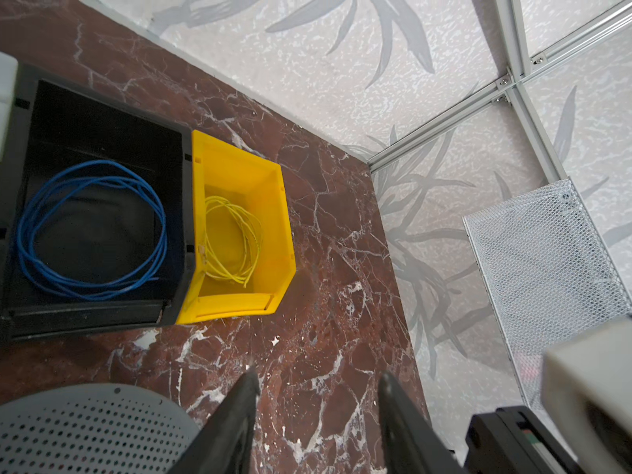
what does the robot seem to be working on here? it looks like it's sorting coiled wires into bins by color.
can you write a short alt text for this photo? a gripper's view of a black bin holding a blue coil next to a yellow bin holding a yellow coil, on a dark reddish marbled surface.
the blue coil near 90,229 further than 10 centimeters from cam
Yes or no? yes
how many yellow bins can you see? just one
